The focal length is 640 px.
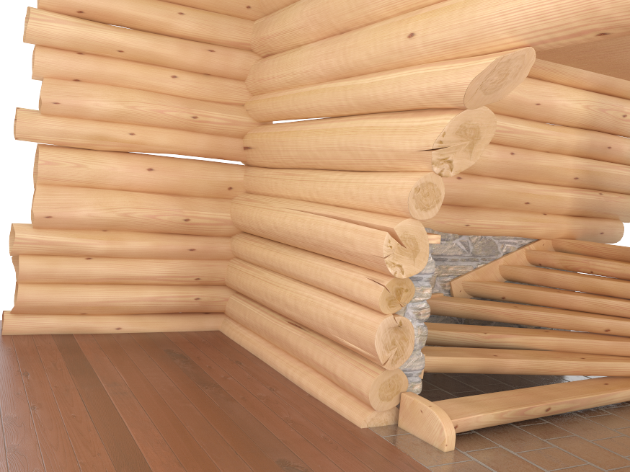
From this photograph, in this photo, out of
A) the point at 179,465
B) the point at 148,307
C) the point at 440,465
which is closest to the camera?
the point at 179,465

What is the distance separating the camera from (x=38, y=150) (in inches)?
265

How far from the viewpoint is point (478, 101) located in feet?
14.0

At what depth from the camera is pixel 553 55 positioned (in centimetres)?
524

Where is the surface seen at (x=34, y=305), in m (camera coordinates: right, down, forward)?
(-2.87, 0.72, 6.52)

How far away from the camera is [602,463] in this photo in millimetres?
4696

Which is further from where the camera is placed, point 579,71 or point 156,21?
point 579,71

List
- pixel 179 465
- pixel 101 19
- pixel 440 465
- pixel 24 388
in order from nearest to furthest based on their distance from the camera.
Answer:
pixel 179 465 < pixel 440 465 < pixel 24 388 < pixel 101 19

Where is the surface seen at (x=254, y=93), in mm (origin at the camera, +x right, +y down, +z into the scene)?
(-692, -1639, 7294)

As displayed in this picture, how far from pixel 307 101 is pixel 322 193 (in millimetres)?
935

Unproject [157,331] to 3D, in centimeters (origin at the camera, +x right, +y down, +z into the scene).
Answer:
(-177, 107, 717)

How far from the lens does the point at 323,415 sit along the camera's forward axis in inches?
201

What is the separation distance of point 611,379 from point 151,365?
14.5 ft

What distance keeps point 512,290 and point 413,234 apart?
2.40 meters

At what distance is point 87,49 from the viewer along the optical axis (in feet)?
21.2

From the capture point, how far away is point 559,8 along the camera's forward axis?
137 inches

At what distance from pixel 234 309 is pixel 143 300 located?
3.35ft

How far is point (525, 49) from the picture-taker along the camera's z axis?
3.84 meters

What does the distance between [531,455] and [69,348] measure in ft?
14.0

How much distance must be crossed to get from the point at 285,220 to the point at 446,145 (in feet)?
6.64

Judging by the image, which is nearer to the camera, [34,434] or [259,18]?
[34,434]

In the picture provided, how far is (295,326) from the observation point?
6186 mm

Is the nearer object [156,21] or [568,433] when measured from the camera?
[568,433]
